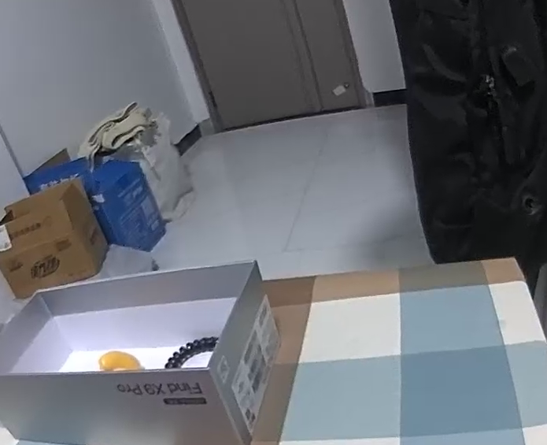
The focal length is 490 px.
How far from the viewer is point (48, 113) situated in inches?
59.93

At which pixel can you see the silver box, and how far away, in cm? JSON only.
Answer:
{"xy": [107, 402], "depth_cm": 23.4}

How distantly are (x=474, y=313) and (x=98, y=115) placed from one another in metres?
1.79

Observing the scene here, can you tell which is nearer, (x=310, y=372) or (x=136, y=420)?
(x=136, y=420)

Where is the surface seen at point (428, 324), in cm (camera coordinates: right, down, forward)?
(9.8, 6.0, 29.0)

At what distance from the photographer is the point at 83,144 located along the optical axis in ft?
5.14

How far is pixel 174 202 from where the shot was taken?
5.678ft

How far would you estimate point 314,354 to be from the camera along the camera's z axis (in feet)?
0.96

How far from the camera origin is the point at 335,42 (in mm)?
2374

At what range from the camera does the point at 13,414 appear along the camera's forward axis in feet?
0.87

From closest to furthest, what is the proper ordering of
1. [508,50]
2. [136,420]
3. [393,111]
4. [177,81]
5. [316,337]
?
[136,420]
[316,337]
[508,50]
[393,111]
[177,81]

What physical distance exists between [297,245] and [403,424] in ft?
3.63

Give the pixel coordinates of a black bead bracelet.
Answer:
[190, 352]

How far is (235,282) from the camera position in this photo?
300mm

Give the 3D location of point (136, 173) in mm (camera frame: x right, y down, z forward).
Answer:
(-425, -165, 1491)

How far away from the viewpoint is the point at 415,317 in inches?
11.77

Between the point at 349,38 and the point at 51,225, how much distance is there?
1.81 m

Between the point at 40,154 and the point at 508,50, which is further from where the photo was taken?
the point at 40,154

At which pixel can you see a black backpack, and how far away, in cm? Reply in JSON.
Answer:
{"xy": [477, 94], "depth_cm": 41.0}

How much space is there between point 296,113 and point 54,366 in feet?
7.87
